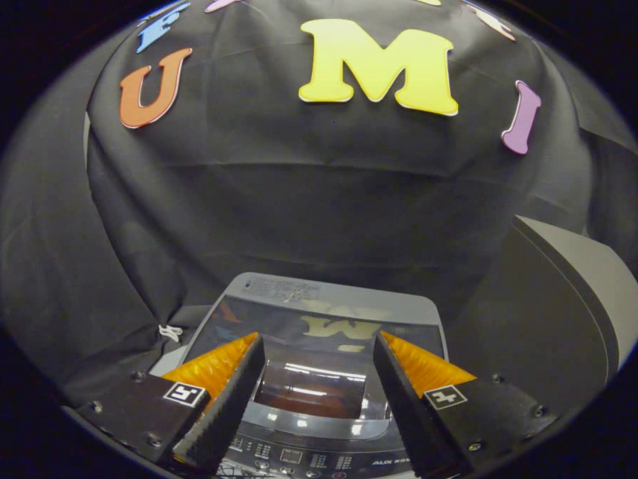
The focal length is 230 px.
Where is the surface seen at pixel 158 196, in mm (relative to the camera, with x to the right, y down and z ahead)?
(-356, -114, 405)

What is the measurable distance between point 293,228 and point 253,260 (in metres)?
0.122

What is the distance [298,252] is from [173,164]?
13.18 inches

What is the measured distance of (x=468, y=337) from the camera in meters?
0.444

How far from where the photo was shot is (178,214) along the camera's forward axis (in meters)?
0.425

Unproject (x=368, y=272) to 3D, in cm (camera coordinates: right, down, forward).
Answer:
(10.1, 7.6, 45.8)

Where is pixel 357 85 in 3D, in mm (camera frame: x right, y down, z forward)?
(58, -281, 276)

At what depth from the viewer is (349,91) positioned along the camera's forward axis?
11.01 inches

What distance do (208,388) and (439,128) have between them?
1.477ft

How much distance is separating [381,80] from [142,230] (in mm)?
635

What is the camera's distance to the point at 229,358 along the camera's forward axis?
10.5 centimetres

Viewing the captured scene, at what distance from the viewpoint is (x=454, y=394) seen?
0.056 m

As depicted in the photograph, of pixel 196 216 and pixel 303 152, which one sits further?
pixel 196 216

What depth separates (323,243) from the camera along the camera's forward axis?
0.433 m

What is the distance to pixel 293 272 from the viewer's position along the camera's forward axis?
0.468m

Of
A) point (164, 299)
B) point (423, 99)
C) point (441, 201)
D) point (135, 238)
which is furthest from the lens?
point (164, 299)

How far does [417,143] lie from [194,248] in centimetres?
50.6

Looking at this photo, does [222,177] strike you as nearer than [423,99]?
No

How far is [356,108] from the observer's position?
29.9 cm

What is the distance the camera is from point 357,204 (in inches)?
15.37

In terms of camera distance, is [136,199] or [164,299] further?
[164,299]

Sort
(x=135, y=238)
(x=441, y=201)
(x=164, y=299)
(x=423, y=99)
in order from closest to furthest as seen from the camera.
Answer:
(x=423, y=99)
(x=441, y=201)
(x=135, y=238)
(x=164, y=299)

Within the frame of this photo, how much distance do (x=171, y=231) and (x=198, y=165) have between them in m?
0.195
